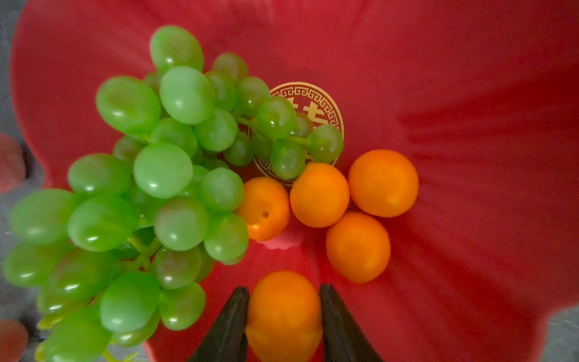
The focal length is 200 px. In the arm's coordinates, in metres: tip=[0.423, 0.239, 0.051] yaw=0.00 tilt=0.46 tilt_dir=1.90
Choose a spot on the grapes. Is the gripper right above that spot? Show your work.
Grapes: pixel (163, 169)
Going straight down, the gripper lands at: (280, 295)
Gap right in the image ≈ -0.033 m
Gap up in the image ≈ 0.054 m
Image right, in the arm's axes = (cos(yaw), sin(yaw)) = (cos(0.00), sin(0.00)) = (1.000, 0.000)
Image up, in the arm's axes = (-sin(yaw), cos(yaw)) = (0.000, 1.000)
Move = gap right × image right + gap up × image up = -0.033 × (1.000, 0.000) + 0.054 × (0.000, 1.000) = (-0.033, 0.054) m
Goal = tip + move = (0.423, 0.239) + (-0.033, 0.054) = (0.390, 0.293) m
Distance to move = √((-0.033)² + 0.054²) = 0.063 m
Lined up (within 0.02 m)? 0.063 ≥ 0.02, so no
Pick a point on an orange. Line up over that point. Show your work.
Orange: pixel (283, 316)
Going straight down, the gripper lands at: (280, 295)
Gap right in the image ≈ 0.004 m
Gap up in the image ≈ 0.003 m
Image right, in the arm's axes = (cos(yaw), sin(yaw)) = (cos(0.00), sin(0.00)) = (1.000, 0.000)
Image up, in the arm's axes = (-sin(yaw), cos(yaw)) = (0.000, 1.000)
Move = gap right × image right + gap up × image up = 0.004 × (1.000, 0.000) + 0.003 × (0.000, 1.000) = (0.004, 0.003) m
Goal = tip + move = (0.423, 0.239) + (0.004, 0.003) = (0.427, 0.242) m
Distance to move = √(0.004² + 0.003²) = 0.005 m
Lined up before the move (within 0.02 m)? 0.005 < 0.02, so yes
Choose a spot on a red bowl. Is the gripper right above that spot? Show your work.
Red bowl: pixel (469, 93)
Going straight down, the gripper lands at: (280, 295)
Gap right in the image ≈ 0.087 m
Gap up in the image ≈ 0.086 m
Image right, in the arm's axes = (cos(yaw), sin(yaw)) = (cos(0.00), sin(0.00)) = (1.000, 0.000)
Image up, in the arm's axes = (-sin(yaw), cos(yaw)) = (0.000, 1.000)
Move = gap right × image right + gap up × image up = 0.087 × (1.000, 0.000) + 0.086 × (0.000, 1.000) = (0.087, 0.086) m
Goal = tip + move = (0.423, 0.239) + (0.087, 0.086) = (0.510, 0.325) m
Distance to move = √(0.087² + 0.086²) = 0.122 m
Lined up (within 0.02 m)? 0.122 ≥ 0.02, so no
